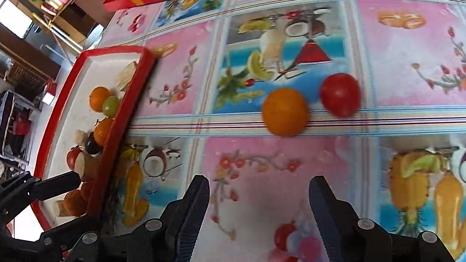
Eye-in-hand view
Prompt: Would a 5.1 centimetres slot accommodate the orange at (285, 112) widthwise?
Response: Yes.

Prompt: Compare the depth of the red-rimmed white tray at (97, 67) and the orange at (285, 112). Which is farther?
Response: The red-rimmed white tray.

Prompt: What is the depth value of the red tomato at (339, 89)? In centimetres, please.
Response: 15.1 centimetres.

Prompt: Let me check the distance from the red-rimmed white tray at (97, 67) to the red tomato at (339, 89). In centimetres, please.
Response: 38.2 centimetres.

